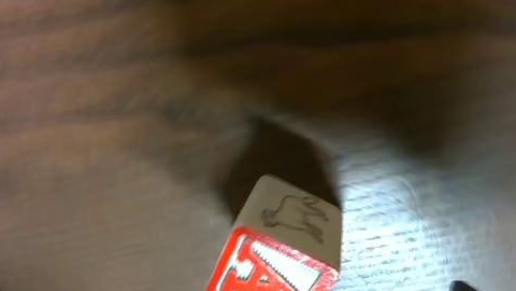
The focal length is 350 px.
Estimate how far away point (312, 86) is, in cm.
9.7
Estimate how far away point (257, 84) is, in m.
0.10
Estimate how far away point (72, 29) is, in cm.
9.6
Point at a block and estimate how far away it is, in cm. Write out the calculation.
Location: (275, 275)
Edges: (230, 235), (334, 283)
Apparent span = √((334 - 230)² + (283 - 235)²) = 115 px
Real span ≈ 2.9 cm
Distance = focal length · real span / apparent span = 350 · 2.9 / 115 = 8.8 cm
